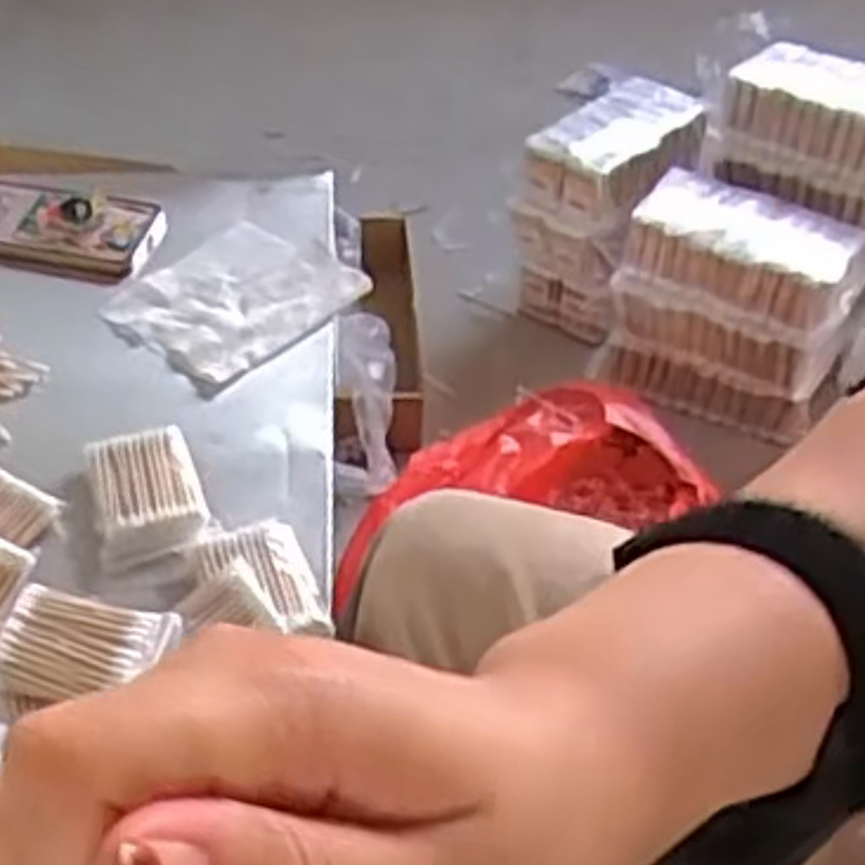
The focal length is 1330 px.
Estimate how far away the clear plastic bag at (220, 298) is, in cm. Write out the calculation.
Endpoints: (101, 315), (371, 282)
Actual size ≈ 18.5 cm
Size in pixels = √((371 − 101)² + (315 − 282)²) = 272 px
Distance from the camera = focal length × actual size / size in pixels = 1330 × 18.5 / 272 = 90.5 cm
